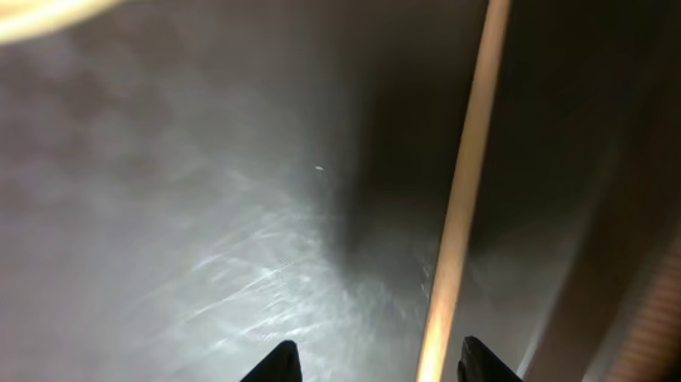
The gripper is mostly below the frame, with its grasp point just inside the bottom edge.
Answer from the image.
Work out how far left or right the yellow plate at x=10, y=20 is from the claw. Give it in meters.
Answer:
Left by 0.090 m.
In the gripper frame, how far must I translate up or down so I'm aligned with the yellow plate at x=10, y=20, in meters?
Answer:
Up by 0.075 m.
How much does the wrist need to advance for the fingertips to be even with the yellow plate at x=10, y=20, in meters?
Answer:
0.041 m.
